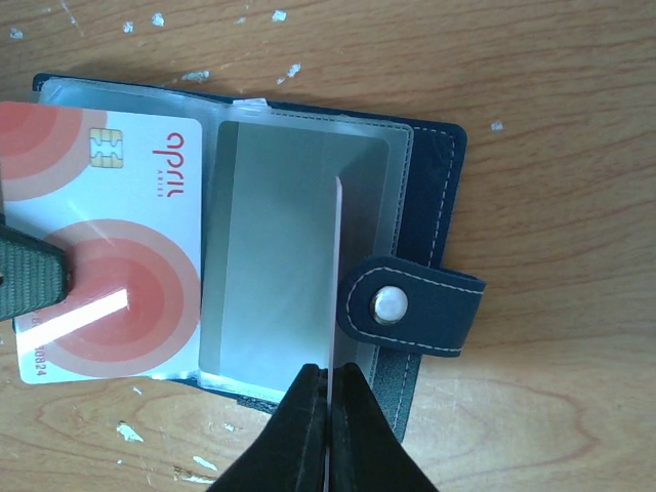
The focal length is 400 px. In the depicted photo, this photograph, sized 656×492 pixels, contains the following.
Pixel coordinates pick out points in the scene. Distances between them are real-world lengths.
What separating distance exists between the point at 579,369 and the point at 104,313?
0.143 m

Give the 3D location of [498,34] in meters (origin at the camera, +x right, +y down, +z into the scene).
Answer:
(0.048, -0.059, 0.111)

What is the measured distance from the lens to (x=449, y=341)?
4.16 inches

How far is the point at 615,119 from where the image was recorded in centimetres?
10.6

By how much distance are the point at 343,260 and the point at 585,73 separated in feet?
0.274

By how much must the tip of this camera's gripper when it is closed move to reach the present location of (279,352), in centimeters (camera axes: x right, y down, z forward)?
(-1.7, 0.3, 3.6)

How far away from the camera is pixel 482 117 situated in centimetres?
11.4

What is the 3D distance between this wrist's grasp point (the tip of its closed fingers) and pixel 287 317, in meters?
0.037

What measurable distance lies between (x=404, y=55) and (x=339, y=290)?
72 mm

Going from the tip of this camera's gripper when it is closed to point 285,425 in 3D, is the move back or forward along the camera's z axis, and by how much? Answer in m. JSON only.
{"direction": "back", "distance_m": 0.033}

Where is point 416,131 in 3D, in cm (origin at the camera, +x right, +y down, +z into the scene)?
(2.5, -3.2, 11.3)

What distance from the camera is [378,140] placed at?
11.5cm

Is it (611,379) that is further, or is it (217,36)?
(217,36)

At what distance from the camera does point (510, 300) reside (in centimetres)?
11.8

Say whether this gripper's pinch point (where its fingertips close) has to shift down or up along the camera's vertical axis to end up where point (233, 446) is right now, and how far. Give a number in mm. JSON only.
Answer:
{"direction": "down", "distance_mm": 42}

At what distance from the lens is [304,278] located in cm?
12.6

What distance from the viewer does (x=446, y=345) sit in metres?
0.106

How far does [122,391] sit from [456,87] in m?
0.164

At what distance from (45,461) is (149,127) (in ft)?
0.517

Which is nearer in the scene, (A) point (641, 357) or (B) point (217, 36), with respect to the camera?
(A) point (641, 357)

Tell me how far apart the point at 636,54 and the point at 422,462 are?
0.133 metres

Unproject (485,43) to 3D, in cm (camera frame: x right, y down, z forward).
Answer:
(4.5, -5.7, 11.2)

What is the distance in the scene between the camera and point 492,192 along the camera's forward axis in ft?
0.380

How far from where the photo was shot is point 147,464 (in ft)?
0.522
